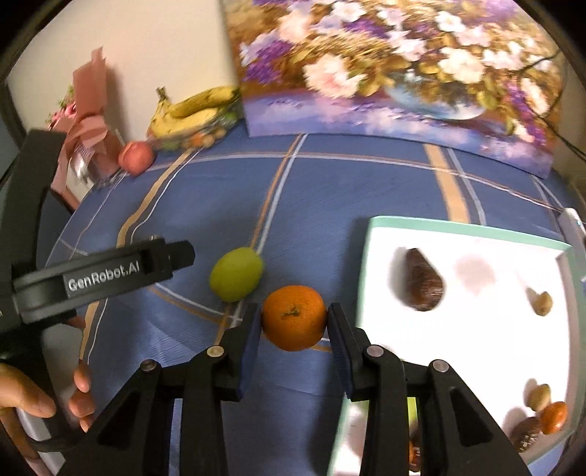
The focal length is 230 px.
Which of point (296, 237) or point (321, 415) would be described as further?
point (296, 237)

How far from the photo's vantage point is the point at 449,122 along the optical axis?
232mm

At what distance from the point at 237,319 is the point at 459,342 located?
0.188 m

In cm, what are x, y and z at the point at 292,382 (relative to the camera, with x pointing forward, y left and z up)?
(14.8, 0.0, -9.8)

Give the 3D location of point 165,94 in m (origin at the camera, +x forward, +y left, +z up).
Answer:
(0.340, 0.273, 0.339)

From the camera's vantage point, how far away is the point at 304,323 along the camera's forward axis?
11.1 cm

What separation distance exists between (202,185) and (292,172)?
5.16 inches

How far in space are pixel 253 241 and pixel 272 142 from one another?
19.3 cm

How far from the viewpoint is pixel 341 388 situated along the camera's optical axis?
14.0 centimetres

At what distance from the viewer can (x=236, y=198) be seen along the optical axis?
10.35 inches

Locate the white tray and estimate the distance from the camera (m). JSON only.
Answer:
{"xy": [458, 225], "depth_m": 0.160}

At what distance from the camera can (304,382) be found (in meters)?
0.147

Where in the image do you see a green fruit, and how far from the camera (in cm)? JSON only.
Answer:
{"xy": [236, 274], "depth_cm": 17.3}

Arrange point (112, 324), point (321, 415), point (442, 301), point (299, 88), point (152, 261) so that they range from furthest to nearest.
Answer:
point (299, 88) > point (112, 324) > point (442, 301) > point (321, 415) > point (152, 261)

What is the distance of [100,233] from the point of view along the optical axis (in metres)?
0.303

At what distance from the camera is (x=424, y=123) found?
0.823 ft

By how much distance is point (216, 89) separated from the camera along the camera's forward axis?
0.982ft

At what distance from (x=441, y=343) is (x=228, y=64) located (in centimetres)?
52.3

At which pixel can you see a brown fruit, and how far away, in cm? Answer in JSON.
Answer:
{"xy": [421, 280], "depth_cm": 14.3}

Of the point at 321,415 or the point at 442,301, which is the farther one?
the point at 442,301
